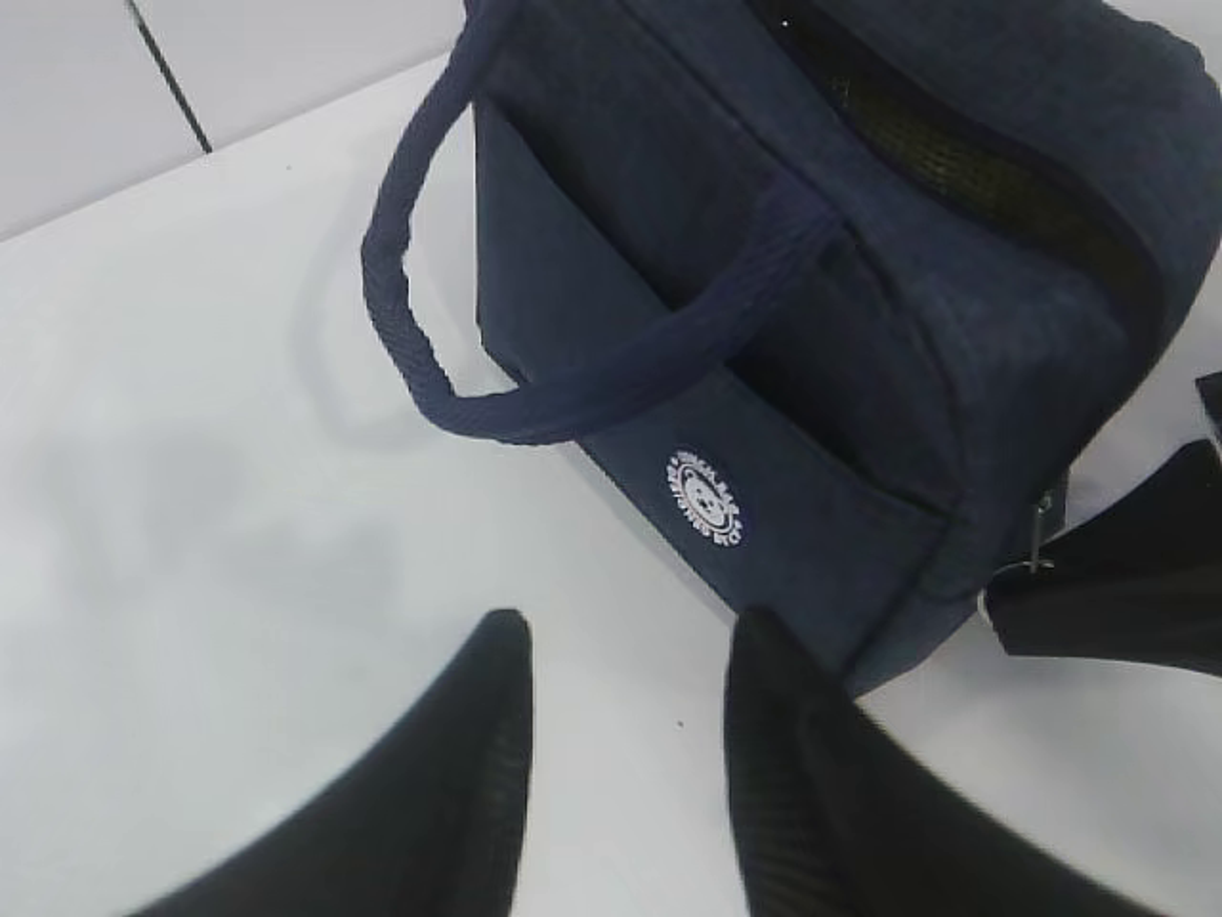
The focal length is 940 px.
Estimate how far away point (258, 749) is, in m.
0.315
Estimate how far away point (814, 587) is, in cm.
26.3
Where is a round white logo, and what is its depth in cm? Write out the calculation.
Position in the image: (701, 495)
Edge pixels: (676, 451), (732, 545)
Size in pixels = sqrt((732 - 676)^2 + (545 - 451)^2) = 109 px
Real size: about 3.3 cm
Distance = focal length * real size / size in pixels = 940 * 3.3 / 109 = 28.5 cm
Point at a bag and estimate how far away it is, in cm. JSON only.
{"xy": [833, 266], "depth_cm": 19.1}
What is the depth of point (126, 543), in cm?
36.1
